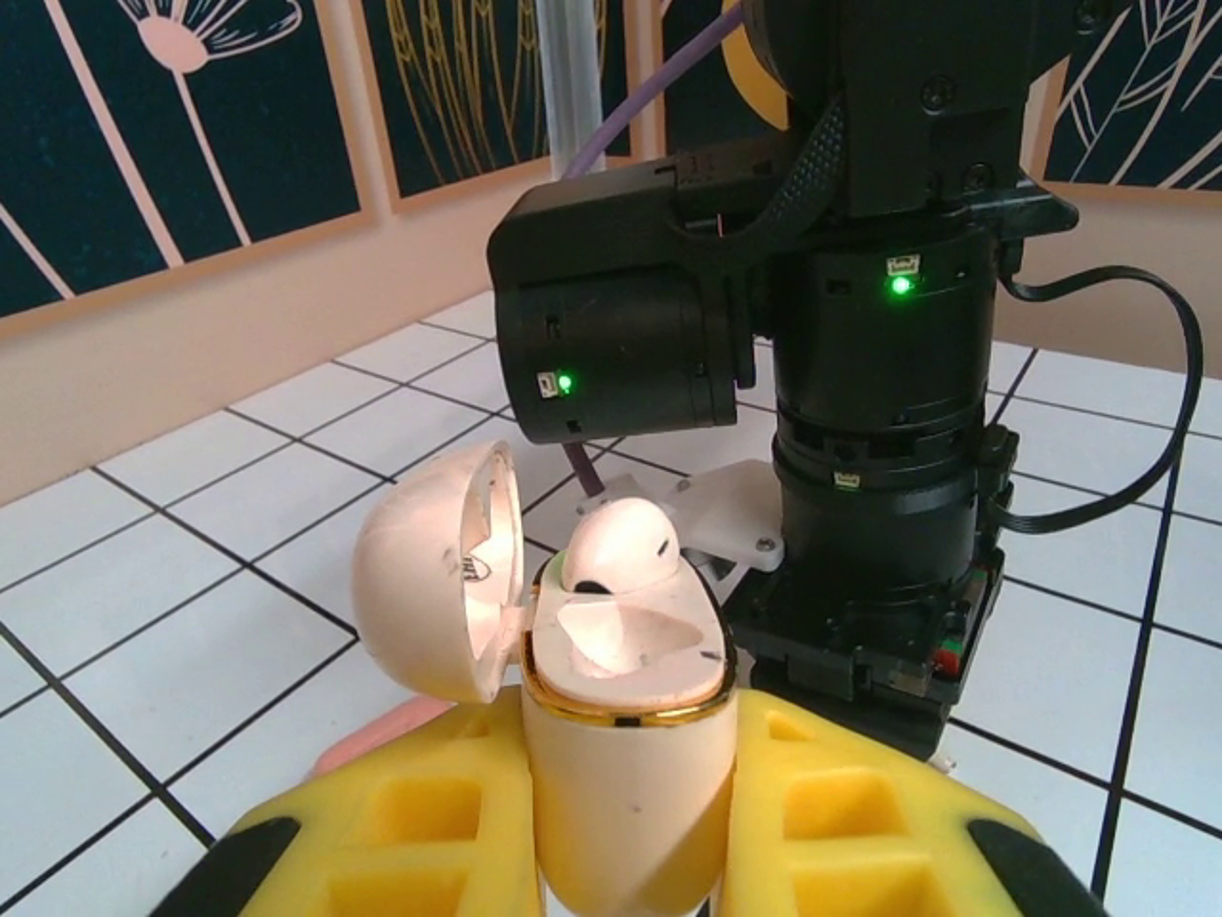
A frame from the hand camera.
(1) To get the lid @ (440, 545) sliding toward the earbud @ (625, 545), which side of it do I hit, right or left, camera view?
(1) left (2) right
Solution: (1) left
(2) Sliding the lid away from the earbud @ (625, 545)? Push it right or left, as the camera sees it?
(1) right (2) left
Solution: (2) left
